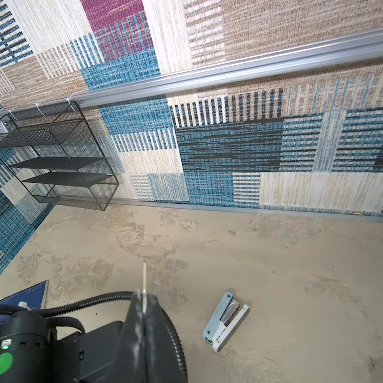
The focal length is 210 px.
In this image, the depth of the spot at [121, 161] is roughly 705 millimeters.
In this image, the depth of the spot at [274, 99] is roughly 503 millimeters.
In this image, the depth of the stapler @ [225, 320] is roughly 459 millimeters.
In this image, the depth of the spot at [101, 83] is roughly 527 millimeters.
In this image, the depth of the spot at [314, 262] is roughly 552 millimeters.
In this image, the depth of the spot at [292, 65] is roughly 405 millimeters.
